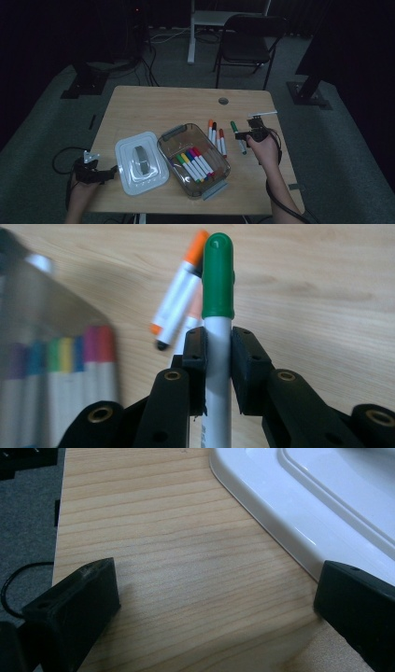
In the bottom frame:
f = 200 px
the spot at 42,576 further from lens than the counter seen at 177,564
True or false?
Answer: true
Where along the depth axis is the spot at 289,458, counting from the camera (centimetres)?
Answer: 13.0 cm
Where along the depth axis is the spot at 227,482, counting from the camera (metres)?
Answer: 0.127 m
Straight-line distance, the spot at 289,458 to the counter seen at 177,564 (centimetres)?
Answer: 10.0 cm
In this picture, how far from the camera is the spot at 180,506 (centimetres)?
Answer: 12.5 cm
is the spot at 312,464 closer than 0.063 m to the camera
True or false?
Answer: false
